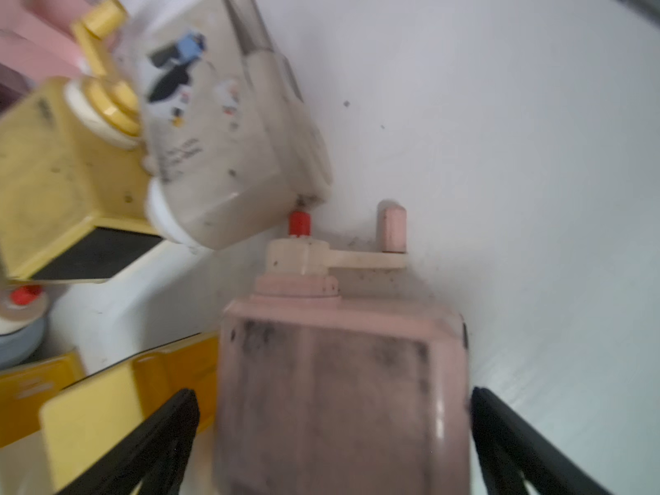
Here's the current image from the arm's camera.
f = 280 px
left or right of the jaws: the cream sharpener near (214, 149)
Left.
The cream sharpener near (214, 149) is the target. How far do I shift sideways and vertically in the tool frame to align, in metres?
Left: 0.047 metres / up: 0.071 metres.
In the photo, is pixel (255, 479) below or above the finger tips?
Below.
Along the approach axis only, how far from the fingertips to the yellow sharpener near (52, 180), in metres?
About 0.055 metres.
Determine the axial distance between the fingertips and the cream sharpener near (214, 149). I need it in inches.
About 1.9 inches.
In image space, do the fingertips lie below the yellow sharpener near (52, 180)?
Yes.
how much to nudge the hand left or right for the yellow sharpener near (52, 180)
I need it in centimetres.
Left: 12.2 centimetres.
